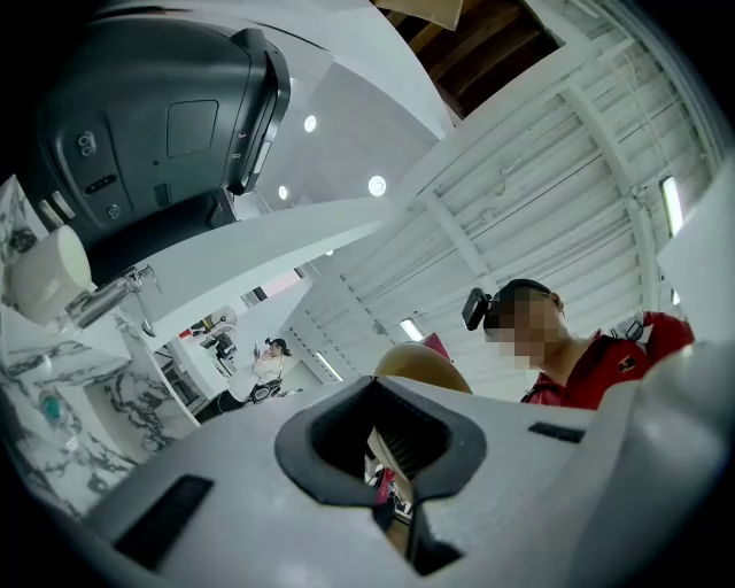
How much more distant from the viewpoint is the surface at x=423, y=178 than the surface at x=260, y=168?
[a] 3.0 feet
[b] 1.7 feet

a

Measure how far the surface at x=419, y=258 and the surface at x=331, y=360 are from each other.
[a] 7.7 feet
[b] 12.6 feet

b

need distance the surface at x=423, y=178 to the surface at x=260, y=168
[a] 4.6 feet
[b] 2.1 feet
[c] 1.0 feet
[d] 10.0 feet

a

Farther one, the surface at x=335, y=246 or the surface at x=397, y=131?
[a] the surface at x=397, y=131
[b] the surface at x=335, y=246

a

